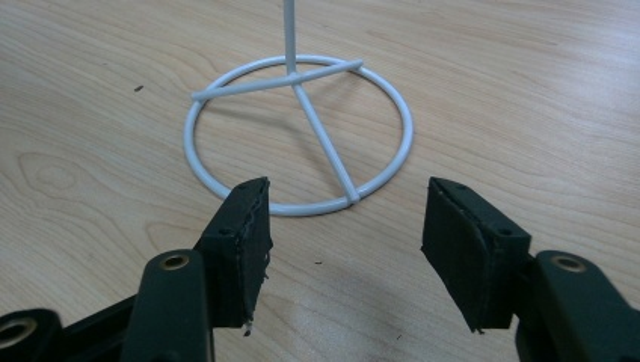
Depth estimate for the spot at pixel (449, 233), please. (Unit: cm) approx. 8.8cm
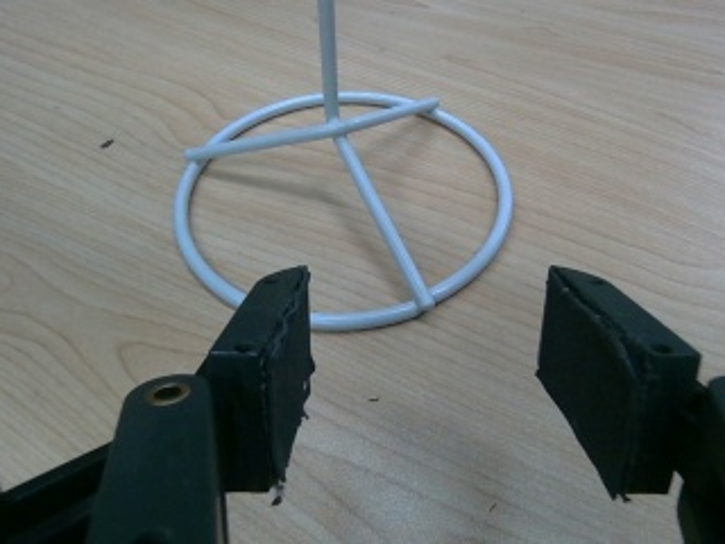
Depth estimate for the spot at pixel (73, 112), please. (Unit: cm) approx. 24.9cm
